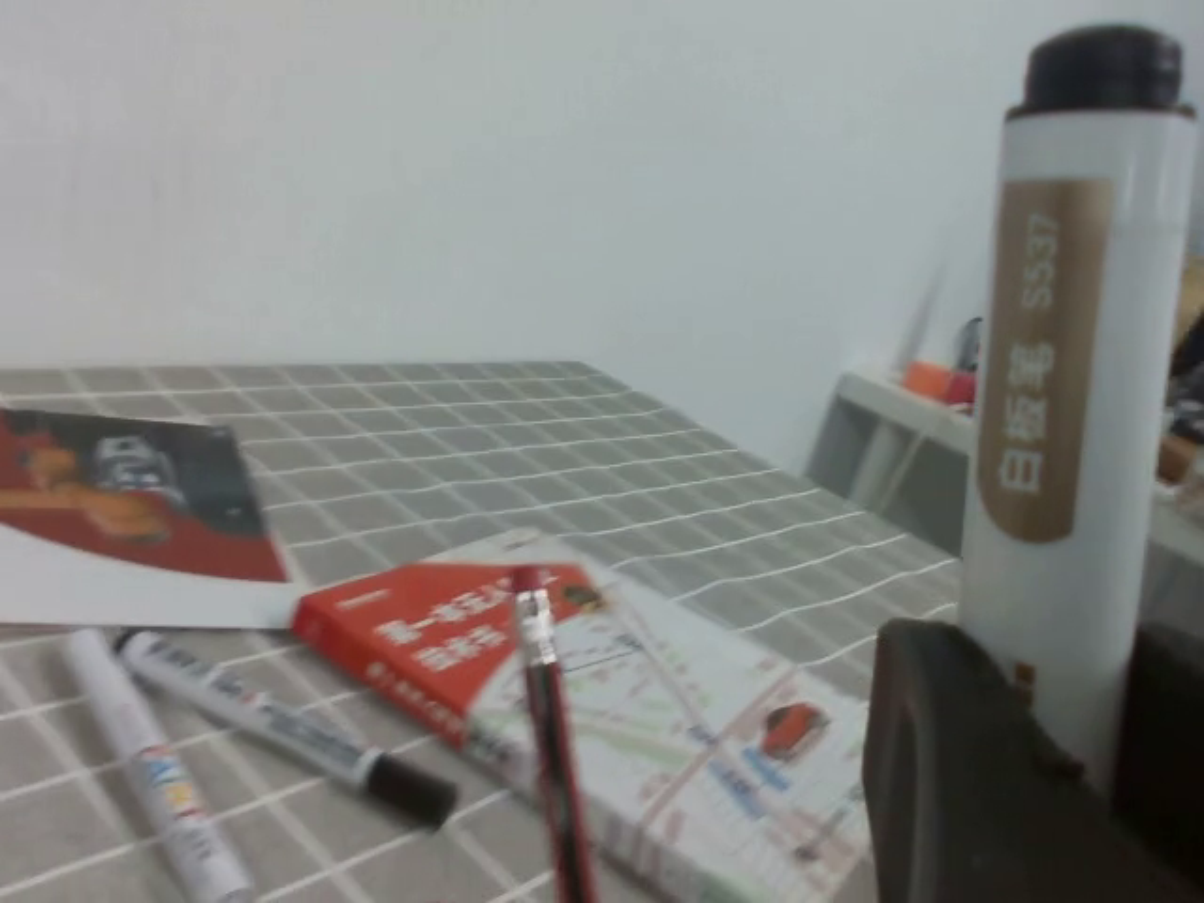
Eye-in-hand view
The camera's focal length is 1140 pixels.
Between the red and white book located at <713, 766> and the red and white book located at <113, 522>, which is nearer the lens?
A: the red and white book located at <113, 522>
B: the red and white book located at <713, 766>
B
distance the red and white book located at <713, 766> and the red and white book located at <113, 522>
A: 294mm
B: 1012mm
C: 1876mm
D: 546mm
A
